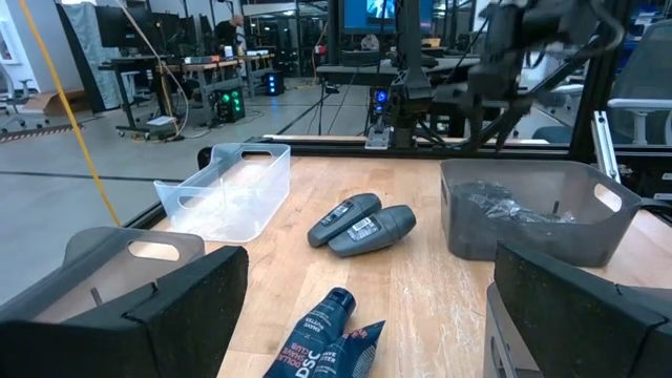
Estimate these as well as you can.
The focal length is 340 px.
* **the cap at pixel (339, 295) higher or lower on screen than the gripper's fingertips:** lower
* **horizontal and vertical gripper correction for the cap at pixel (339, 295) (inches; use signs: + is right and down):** -0.4, 5.5
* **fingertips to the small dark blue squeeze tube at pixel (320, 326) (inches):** 7.8
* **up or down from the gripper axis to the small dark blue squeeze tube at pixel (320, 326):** down
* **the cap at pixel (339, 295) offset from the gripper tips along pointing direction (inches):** 6.5
